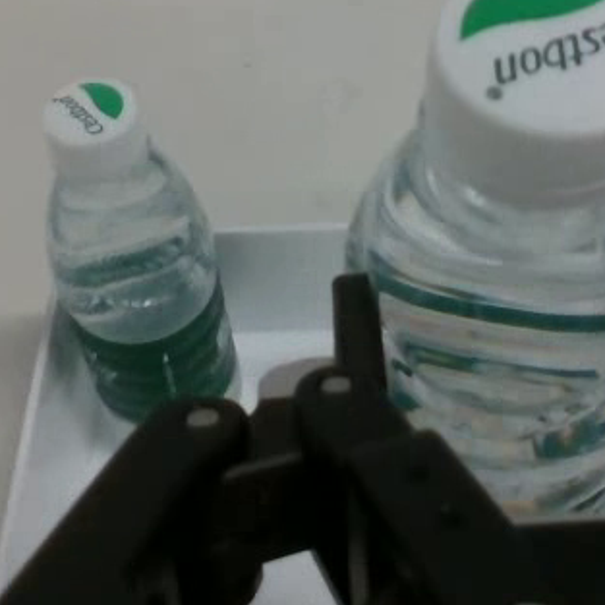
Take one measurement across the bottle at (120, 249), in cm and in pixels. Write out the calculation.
Real span ≈ 5.7 cm
Endpoints: (50, 263), (212, 232)
Span in the image = √((212 - 50)² + (263 - 232)²) = 165 px
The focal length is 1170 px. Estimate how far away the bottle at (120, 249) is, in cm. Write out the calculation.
Distance from the camera = focal length × real span / span in the image = 1170 × 5.7 / 165 = 40.4 cm
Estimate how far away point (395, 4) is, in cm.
68.5
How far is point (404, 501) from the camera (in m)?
0.112
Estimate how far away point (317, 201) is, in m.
0.593
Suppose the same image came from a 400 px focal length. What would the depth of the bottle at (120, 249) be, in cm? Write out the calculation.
Distance from the camera = focal length × real span / span in the image = 400 × 5.7 / 165 = 13.8 cm
